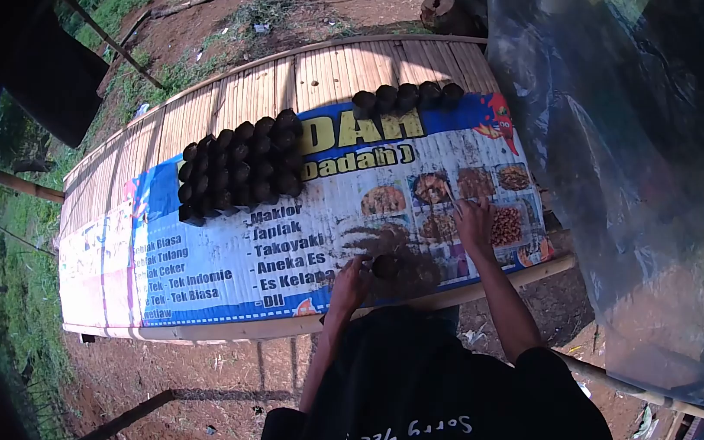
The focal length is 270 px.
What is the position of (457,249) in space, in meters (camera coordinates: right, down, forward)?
(0.271, 0.076, 0.648)

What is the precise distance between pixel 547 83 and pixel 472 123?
380 millimetres

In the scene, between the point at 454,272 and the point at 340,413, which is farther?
the point at 454,272

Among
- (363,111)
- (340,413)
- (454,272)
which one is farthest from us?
(363,111)

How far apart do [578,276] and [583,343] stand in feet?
1.878

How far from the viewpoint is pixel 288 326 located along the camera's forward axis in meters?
0.648

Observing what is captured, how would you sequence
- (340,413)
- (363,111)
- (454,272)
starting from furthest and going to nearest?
1. (363,111)
2. (454,272)
3. (340,413)

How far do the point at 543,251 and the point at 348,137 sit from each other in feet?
2.132

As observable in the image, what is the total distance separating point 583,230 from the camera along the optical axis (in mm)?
721

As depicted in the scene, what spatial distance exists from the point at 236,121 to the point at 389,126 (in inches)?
18.97

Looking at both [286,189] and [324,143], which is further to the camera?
[324,143]

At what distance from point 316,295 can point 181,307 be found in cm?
46.0

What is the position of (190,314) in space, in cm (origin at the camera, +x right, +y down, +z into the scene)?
(-50.7, 27.9, 67.2)

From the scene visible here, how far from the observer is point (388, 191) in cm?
67.5

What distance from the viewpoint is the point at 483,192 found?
664mm

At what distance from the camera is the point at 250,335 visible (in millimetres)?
653

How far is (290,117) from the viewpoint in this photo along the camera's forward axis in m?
0.670

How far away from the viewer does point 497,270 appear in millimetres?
464

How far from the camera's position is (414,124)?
27.79 inches

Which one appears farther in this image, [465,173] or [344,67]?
[344,67]

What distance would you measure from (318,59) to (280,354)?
1.484 metres

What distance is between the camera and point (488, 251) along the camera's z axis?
1.665 feet

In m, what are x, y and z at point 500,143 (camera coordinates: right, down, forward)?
(0.437, -0.237, 0.681)
